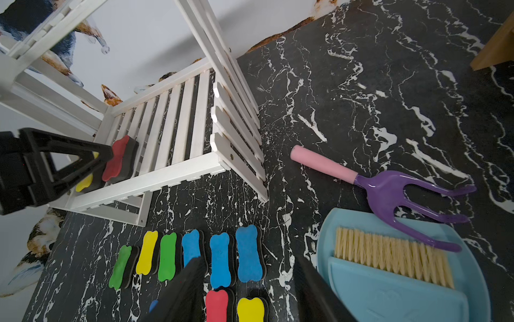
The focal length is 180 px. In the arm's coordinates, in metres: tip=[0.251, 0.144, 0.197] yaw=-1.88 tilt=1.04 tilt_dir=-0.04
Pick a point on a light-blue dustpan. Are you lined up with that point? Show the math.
Light-blue dustpan: pixel (381, 295)
Spot straight below the gripper: (310, 272)
Offset right in the image ≈ 0.074 m
Offset up in the image ≈ -0.021 m
Image right, in the arm's axes = (cos(yaw), sin(yaw)) = (cos(-1.88), sin(-1.88)) = (-0.304, -0.953)
Image up, in the arm's axes = (-sin(yaw), cos(yaw)) = (0.953, -0.304)
Move = offset right · image right + offset up · image up = 0.074 · (-0.304, -0.953) + (-0.021) · (0.953, -0.304) = (-0.043, -0.064) m
Goal = tip + move = (0.251, 0.144) + (-0.043, -0.064) = (0.208, 0.080) m
Distance to move = √((-0.043)² + (-0.064)²) = 0.077 m
Lined up (within 0.02 m)? 0.077 ≥ 0.02, so no
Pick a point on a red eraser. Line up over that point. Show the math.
Red eraser: pixel (216, 300)
Spot straight below the gripper: (310, 272)
Offset right in the image ≈ -0.134 m
Offset up in the image ≈ -0.033 m
Image right, in the arm's axes = (cos(yaw), sin(yaw)) = (cos(-1.88), sin(-1.88)) = (-0.304, -0.953)
Image up, in the arm's axes = (-sin(yaw), cos(yaw)) = (0.953, -0.304)
Move = offset right · image right + offset up · image up = -0.134 · (-0.304, -0.953) + (-0.033) · (0.953, -0.304) = (0.009, 0.138) m
Goal = tip + move = (0.251, 0.144) + (0.009, 0.138) = (0.260, 0.282) m
Distance to move = √(0.009² + 0.138²) = 0.138 m
Lined up to begin with (within 0.02 m)? 0.138 ≥ 0.02, so no
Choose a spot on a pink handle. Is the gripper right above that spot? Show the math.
Pink handle: pixel (302, 156)
Spot straight below the gripper: (310, 272)
Offset right in the image ≈ 0.015 m (measured parallel to the ground, though from here the point appears left of the landing spot)
Offset up in the image ≈ 0.153 m
Image right, in the arm's axes = (cos(yaw), sin(yaw)) = (cos(-1.88), sin(-1.88)) = (-0.304, -0.953)
Image up, in the arm's axes = (-sin(yaw), cos(yaw)) = (0.953, -0.304)
Move = offset right · image right + offset up · image up = 0.015 · (-0.304, -0.953) + 0.153 · (0.953, -0.304) = (0.141, -0.061) m
Goal = tip + move = (0.251, 0.144) + (0.141, -0.061) = (0.392, 0.083) m
Distance to move = √(0.141² + (-0.061)²) = 0.154 m
Lined up (within 0.02 m)? 0.154 ≥ 0.02, so no
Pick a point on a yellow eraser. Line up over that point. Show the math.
Yellow eraser: pixel (250, 307)
Spot straight below the gripper: (310, 272)
Offset right in the image ≈ -0.084 m
Offset up in the image ≈ -0.039 m
Image right, in the arm's axes = (cos(yaw), sin(yaw)) = (cos(-1.88), sin(-1.88)) = (-0.304, -0.953)
Image up, in the arm's axes = (-sin(yaw), cos(yaw)) = (0.953, -0.304)
Move = offset right · image right + offset up · image up = -0.084 · (-0.304, -0.953) + (-0.039) · (0.953, -0.304) = (-0.012, 0.092) m
Goal = tip + move = (0.251, 0.144) + (-0.012, 0.092) = (0.239, 0.236) m
Distance to move = √((-0.012)² + 0.092²) = 0.093 m
Lined up to begin with (within 0.02 m)? 0.093 ≥ 0.02, so no
